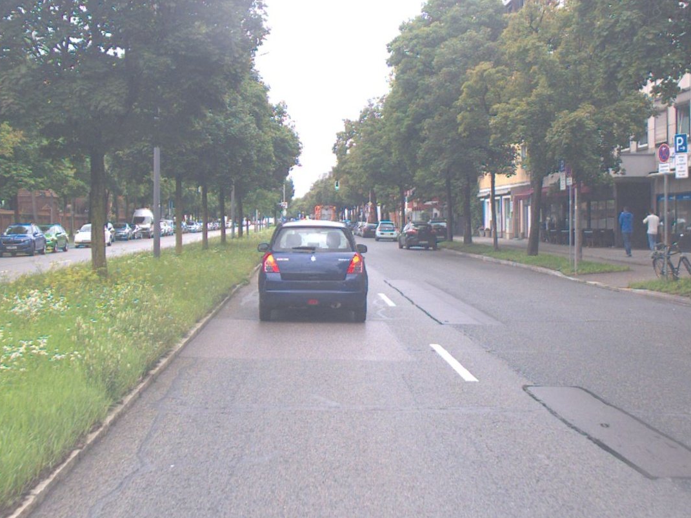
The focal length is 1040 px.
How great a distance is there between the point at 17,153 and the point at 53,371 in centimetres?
5624

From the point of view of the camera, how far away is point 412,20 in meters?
56.4

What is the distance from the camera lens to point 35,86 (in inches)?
735

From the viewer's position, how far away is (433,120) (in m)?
46.3

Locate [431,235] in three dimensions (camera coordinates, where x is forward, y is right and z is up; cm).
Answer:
(5805, 477, 123)

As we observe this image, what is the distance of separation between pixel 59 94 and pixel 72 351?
1060 cm

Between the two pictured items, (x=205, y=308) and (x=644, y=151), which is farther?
(x=644, y=151)

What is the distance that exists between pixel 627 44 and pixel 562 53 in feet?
52.0

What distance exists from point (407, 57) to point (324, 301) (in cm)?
4013

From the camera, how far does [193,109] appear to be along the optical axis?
22.4 m

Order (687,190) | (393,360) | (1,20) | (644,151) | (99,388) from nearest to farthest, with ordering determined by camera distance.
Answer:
(99,388)
(393,360)
(1,20)
(687,190)
(644,151)

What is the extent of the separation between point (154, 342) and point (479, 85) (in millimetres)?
31298

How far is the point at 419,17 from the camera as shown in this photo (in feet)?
185

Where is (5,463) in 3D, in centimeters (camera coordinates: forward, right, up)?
(534, -173, -99)

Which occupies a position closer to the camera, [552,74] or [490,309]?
[490,309]

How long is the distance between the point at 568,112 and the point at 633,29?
13.2 m

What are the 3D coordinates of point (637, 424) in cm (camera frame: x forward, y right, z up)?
(802, 222, -120)

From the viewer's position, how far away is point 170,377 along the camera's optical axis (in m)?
10.1

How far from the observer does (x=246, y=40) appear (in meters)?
19.8

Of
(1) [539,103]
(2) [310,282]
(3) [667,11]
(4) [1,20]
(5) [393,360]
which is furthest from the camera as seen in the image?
(1) [539,103]

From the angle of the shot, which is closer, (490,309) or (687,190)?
(490,309)

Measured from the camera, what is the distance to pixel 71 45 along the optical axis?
2002cm

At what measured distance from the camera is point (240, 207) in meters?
63.3
